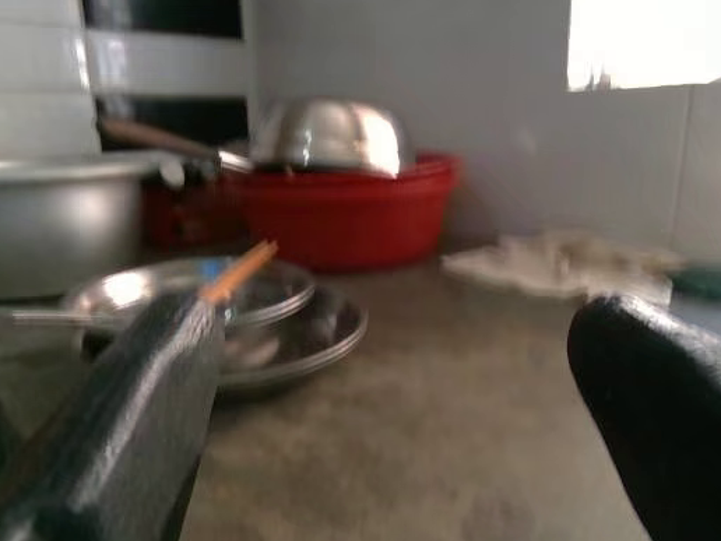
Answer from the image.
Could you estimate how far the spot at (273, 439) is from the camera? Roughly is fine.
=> 29 cm or so.
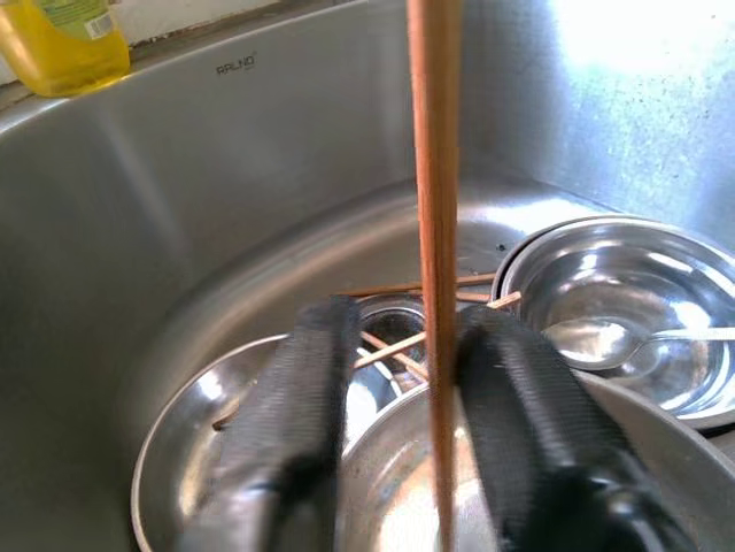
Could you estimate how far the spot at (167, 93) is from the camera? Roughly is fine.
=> 33 cm or so.
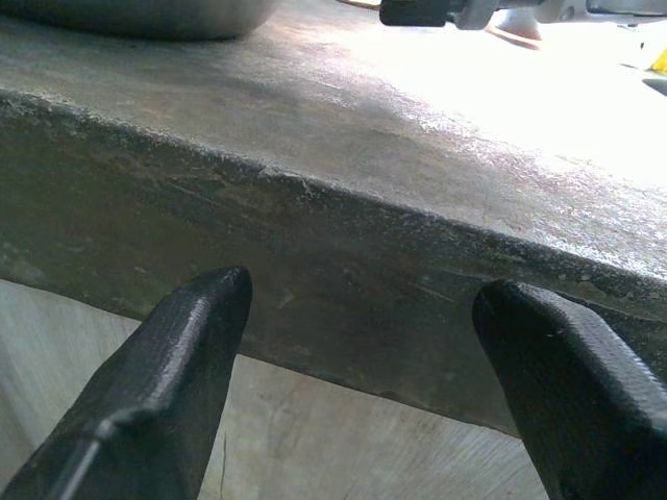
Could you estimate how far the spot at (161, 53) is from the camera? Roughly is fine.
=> 16 cm or so.
